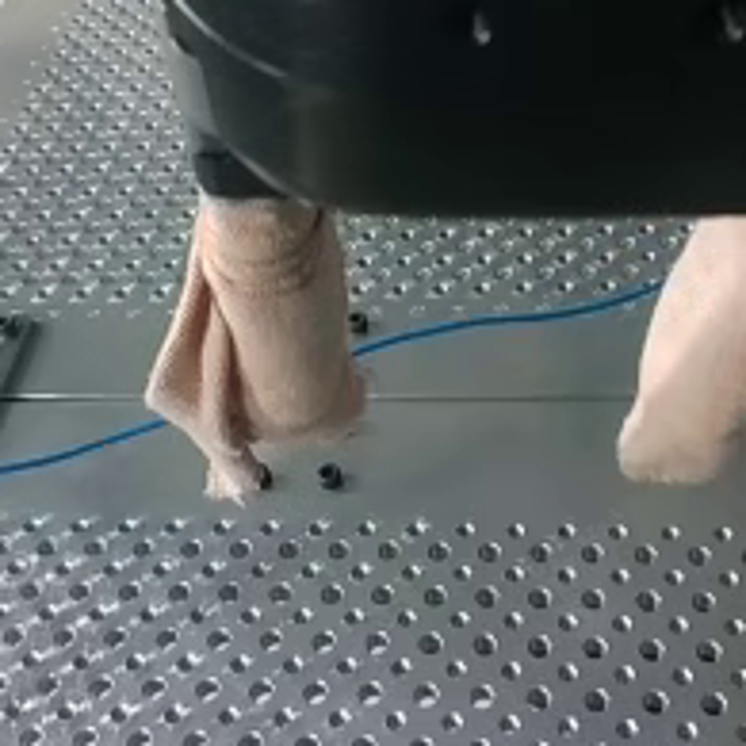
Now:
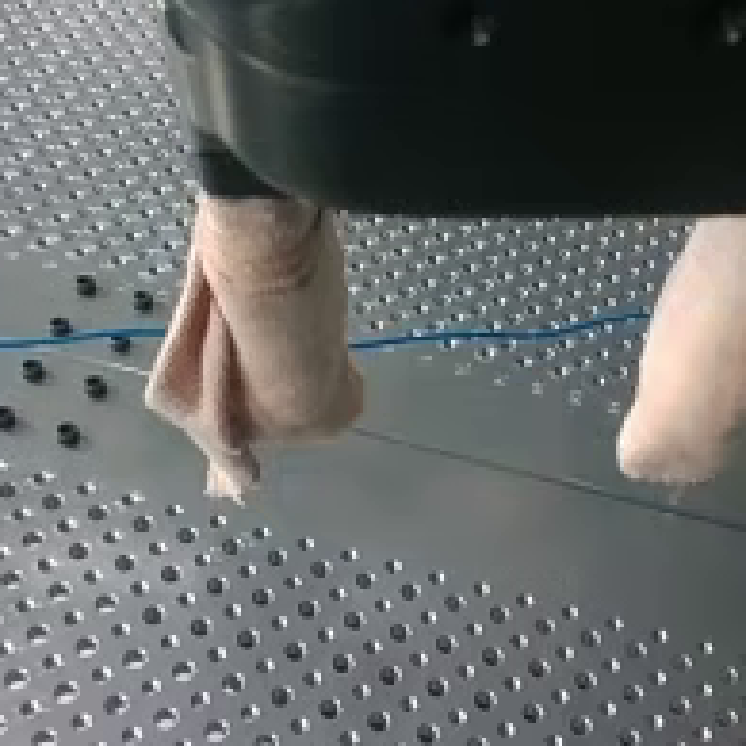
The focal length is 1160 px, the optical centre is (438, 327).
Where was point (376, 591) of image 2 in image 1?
[716, 564]
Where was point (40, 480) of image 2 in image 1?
[315, 532]
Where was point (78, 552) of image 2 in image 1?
[381, 598]
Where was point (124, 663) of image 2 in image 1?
[471, 706]
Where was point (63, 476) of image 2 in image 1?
[338, 522]
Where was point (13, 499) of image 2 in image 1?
[295, 558]
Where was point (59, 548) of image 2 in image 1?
[360, 599]
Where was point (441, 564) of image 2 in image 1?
out of view
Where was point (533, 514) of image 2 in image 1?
out of view
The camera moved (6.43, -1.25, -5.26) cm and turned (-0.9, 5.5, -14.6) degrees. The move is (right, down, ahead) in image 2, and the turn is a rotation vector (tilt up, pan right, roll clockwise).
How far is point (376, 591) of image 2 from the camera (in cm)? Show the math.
In image 1: (716, 564)
Lens distortion: small
With the camera's turn undone = (716, 564) rotated by (0.9, -5.5, 14.6) degrees = (536, 589)
Disparity in x = 536 - 376 = 160 px
Pixels from centre = 536 - 438 = 98 px
Depth = (focal length * move right - pixels from centre * move ahead) / disparity = (1160 * 6.43 - 98 * (-5.26)) / 160 = (7458.8 - (-515.48)) / 160 = 7974.28 / 160 = 49.8 cm
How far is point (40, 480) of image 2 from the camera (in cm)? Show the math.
In image 1: (315, 532)
Lens distortion: small
With the camera's turn undone = (315, 532) rotated by (0.9, -5.5, 14.6) degrees = (156, 464)
Disparity in x = 156 - 40 = 116 px
Pixels from centre = 156 - 438 = -282 px
Depth = (focal length * move right - pixels from centre * move ahead) / disparity = (1160 * 6.43 - (-282) * (-5.26)) / 116 = (7458.8 - 1483.32) / 116 = 5975.48 / 116 = 51.5 cm
